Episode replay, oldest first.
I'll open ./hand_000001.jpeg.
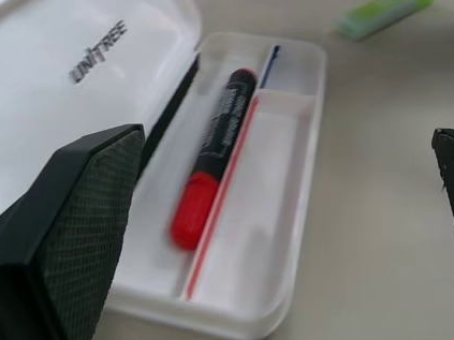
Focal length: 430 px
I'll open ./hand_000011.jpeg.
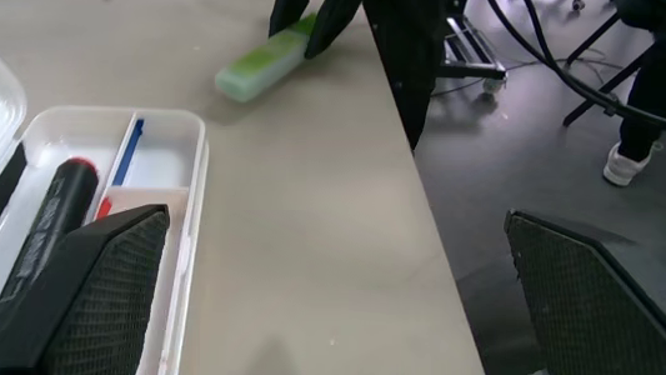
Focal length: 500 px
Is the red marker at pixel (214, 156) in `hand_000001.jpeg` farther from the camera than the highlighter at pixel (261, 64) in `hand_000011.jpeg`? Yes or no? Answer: No
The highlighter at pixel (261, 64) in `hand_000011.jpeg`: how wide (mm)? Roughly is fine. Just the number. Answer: 26
